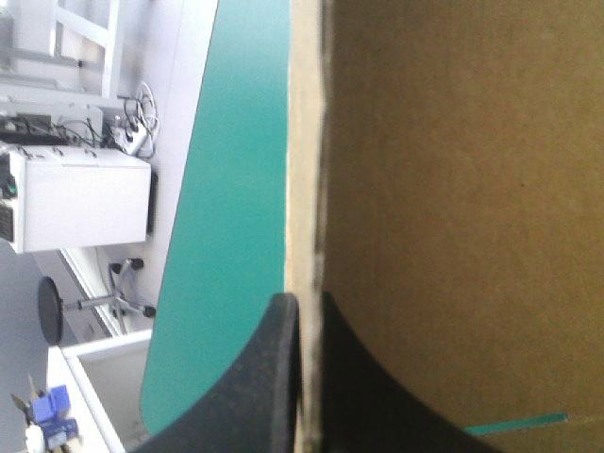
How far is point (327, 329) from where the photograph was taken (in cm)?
9.4

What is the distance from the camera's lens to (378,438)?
0.197 feet

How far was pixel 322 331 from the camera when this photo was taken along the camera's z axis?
0.09 meters

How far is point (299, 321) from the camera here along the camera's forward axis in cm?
10.3

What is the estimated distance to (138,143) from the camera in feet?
7.87

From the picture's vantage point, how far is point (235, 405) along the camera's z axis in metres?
0.07

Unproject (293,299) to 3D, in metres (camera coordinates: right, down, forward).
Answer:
(-0.001, 0.023, 0.110)

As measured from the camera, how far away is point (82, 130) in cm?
231.3

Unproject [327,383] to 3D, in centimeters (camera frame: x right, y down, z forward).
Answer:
(0.5, 3.0, 7.7)

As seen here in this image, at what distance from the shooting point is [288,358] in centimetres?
8.6

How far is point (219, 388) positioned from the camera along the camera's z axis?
0.08 metres
